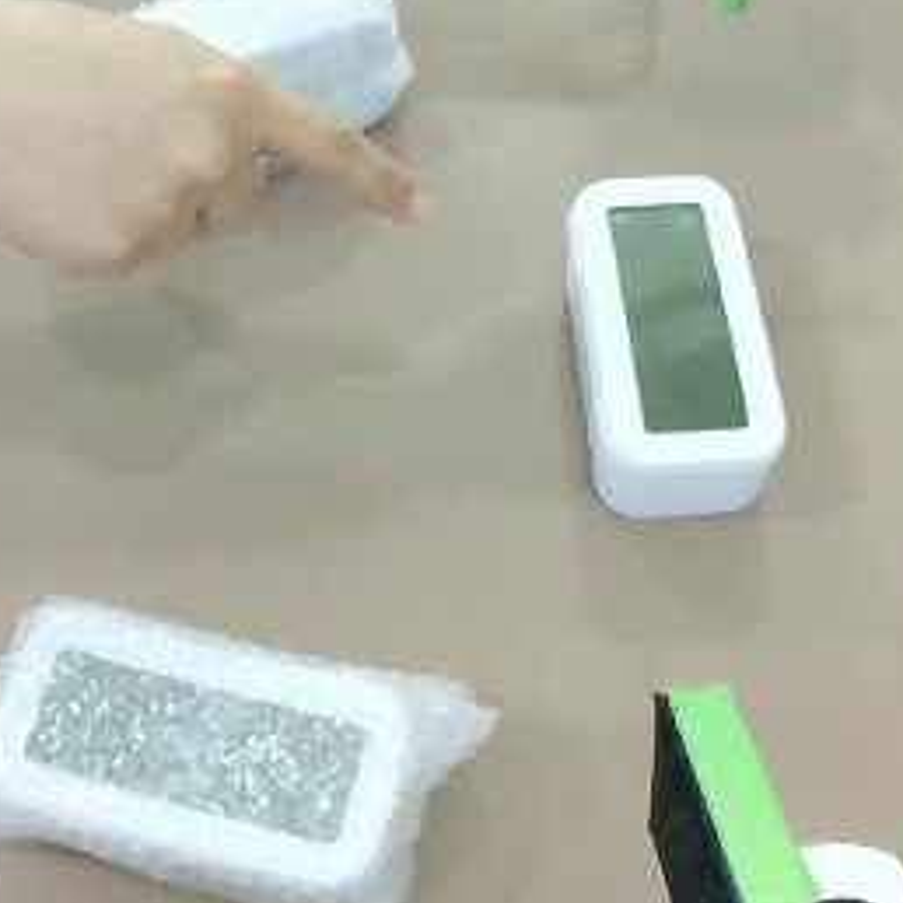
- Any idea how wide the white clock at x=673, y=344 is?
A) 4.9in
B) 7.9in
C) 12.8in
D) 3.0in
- D)
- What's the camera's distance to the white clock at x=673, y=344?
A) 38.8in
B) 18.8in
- B)
